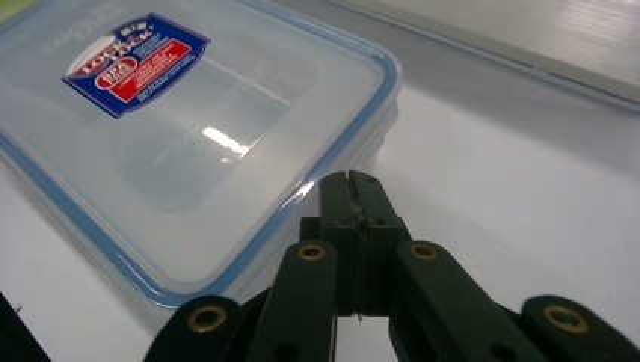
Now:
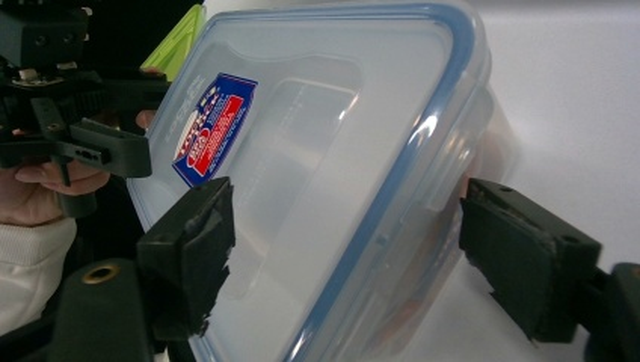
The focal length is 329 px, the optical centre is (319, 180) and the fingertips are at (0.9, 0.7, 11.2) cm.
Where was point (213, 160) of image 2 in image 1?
[145, 90]
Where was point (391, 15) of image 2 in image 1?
[344, 42]
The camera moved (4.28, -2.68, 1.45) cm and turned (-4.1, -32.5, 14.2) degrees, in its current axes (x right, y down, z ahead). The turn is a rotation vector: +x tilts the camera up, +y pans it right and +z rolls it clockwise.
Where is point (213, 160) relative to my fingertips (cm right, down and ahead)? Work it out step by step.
In image 1: (145, 90)
Lens distortion: small
Corrected for the turn = (145, 90) rotated by (4.1, 32.5, -14.2) degrees = (326, 96)
Disparity in x = 326 - 213 = 113 px
Pixels from centre = 326 - 319 = 7 px
Depth = (focal length × move right - pixels from centre × move ahead) / disparity = (329 × 4.28 - 7 × 1.45) / 113 = (1408.12 - 10.15) / 113 = 1397.97 / 113 = 12.4 cm
Right of the camera = (x - centre x) × depth / focal length = (213 - 319) × 12.4 / 329 = -4.0 cm
Down from the camera = (y - centre y) × depth / focal length = (160 - 180) × 12.4 / 329 = -0.8 cm
From the fingertips = (right, down, depth) - fingertips = (-4.0, -0.8, 12.4) - (0.9, 0.7, 11.2) = (-4.9, -1.5, 1.2) cm
Is that point where the fingertips would close? no
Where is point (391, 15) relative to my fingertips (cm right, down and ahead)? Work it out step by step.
In image 1: (344, 42)
Lens distortion: small
Corrected for the turn = (344, 42) rotated by (4.1, 32.5, -14.2) degrees = (516, -49)
Disparity in x = 516 - 391 = 125 px
Pixels from centre = 516 - 319 = 197 px
Depth = (focal length × move right - pixels from centre × move ahead) / disparity = (329 × 4.28 - 197 × 1.45) / 125 = (1408.12 - 285.65) / 125 = 1122.47 / 125 = 9.0 cm
Right of the camera = (x - centre x) × depth / focal length = (391 - 319) × 9.0 / 329 = 2.0 cm
Down from the camera = (y - centre y) × depth / focal length = (15 - 180) × 9.0 / 329 = -4.5 cm
From the fingertips = (right, down, depth) - fingertips = (2.0, -4.5, 9.0) - (0.9, 0.7, 11.2) = (1.1, -5.2, -2.2) cm
Is that point where the fingertips would close? no
